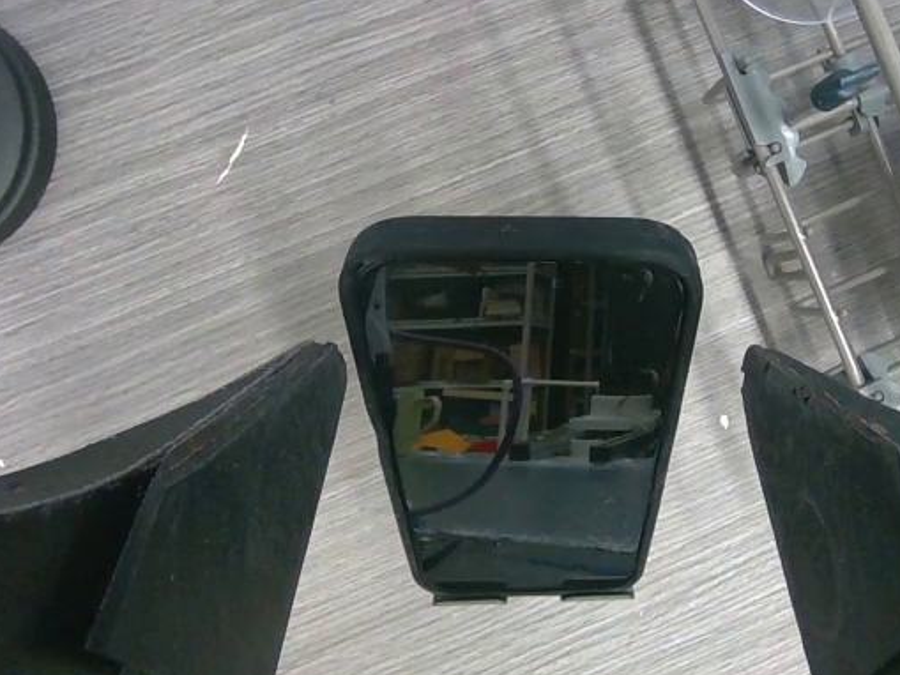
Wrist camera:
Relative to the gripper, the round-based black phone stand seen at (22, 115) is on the left.
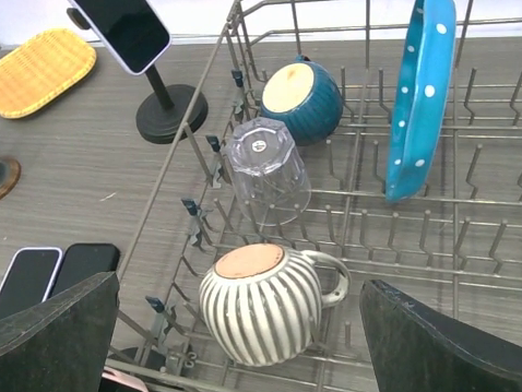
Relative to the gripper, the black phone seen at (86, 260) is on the left.
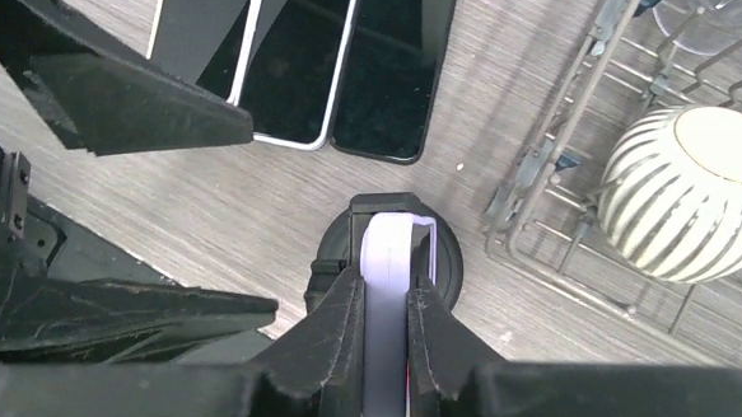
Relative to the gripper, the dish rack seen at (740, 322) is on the right.
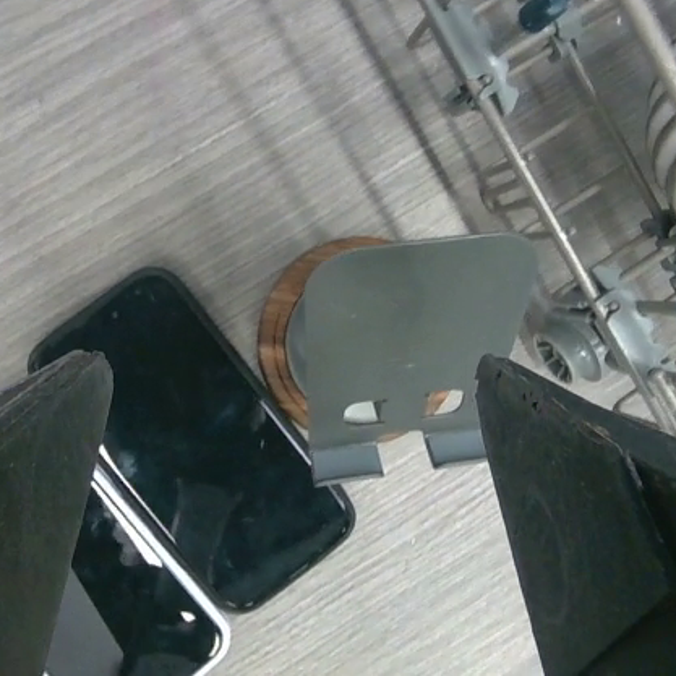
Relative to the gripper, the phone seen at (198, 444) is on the left.
